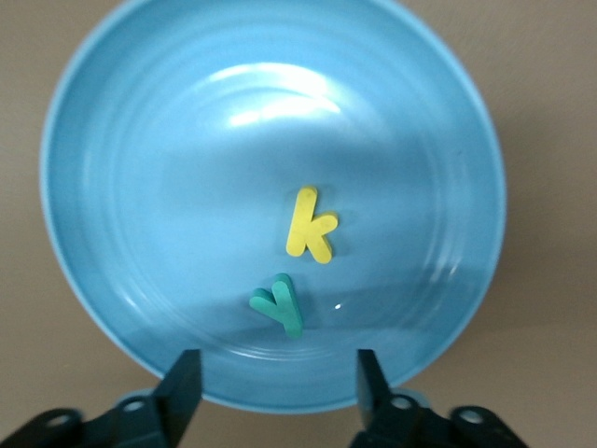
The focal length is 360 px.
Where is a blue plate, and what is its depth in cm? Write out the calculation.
Position in the image: (113, 168)
Endpoints: (43, 207), (505, 207)
Size in pixels = 505 - 43 = 462 px
Real size: about 19.6 cm
Depth = focal length * real size / size in pixels = 360 * 19.6 / 462 = 15.3 cm
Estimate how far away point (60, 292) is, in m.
0.207
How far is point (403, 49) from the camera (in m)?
0.133
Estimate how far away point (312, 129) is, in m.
0.156
